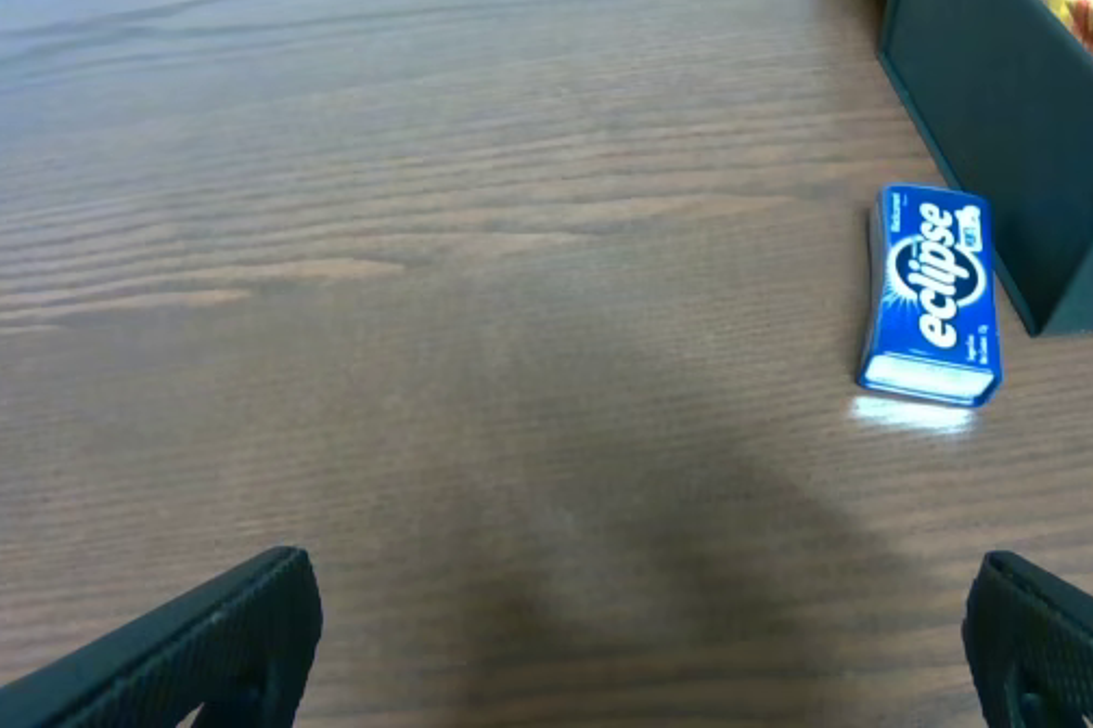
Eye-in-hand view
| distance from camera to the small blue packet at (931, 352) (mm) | 210 |
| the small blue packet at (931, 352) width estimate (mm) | 37 |
